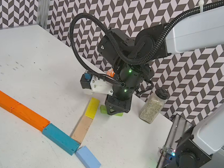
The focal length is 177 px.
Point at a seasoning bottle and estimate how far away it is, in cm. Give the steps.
Pixel: (153, 107)
Edges: (143, 120), (164, 89)
Size in the image = sqrt((164 - 143)^2 + (120 - 89)^2) = 37 px
Physical size ≈ 11.8 cm
Depth = focal length * physical size / size in the image = 177 * 11.8 / 37 = 56.4 cm
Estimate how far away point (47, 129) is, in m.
0.427
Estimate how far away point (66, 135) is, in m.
0.436
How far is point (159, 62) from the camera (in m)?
0.686
